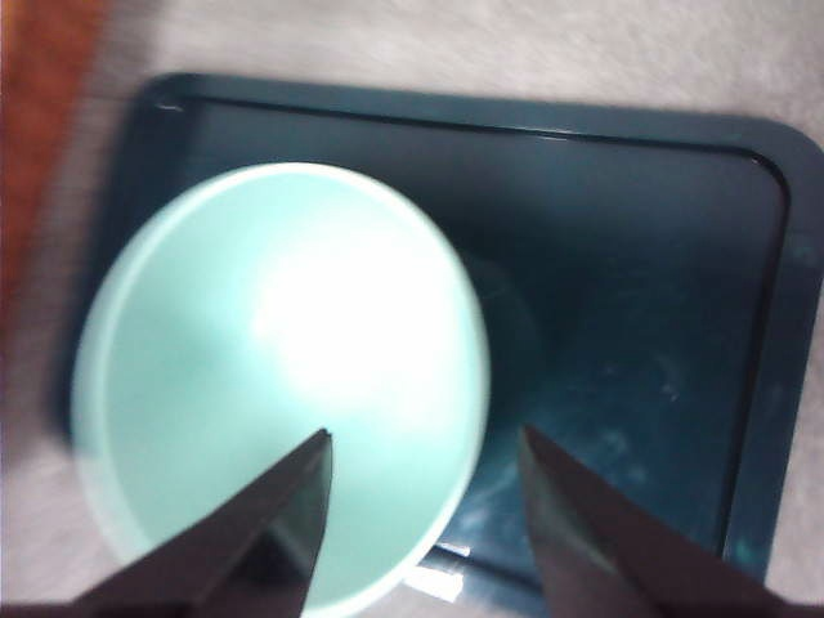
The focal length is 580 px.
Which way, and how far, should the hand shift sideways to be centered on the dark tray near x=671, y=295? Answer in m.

0.076 m right

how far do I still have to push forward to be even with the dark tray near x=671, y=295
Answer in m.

about 0.064 m

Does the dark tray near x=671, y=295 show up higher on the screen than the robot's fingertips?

yes

